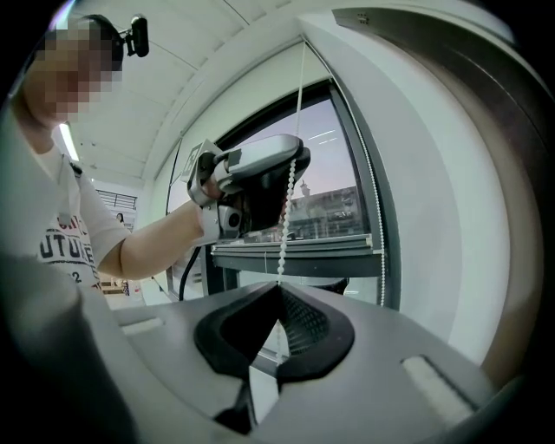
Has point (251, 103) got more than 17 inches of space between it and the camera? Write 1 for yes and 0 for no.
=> 1
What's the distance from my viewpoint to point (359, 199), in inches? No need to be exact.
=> 15 inches
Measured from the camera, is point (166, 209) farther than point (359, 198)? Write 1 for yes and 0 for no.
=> 1
